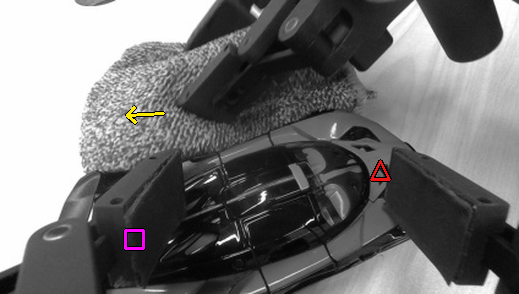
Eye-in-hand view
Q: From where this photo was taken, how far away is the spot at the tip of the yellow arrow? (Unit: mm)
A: Looks like 119 millimetres.
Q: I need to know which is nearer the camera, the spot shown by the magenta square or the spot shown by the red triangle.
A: The spot shown by the magenta square is the nearer one.
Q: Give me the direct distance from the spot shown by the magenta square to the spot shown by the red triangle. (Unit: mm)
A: roughly 97 millimetres
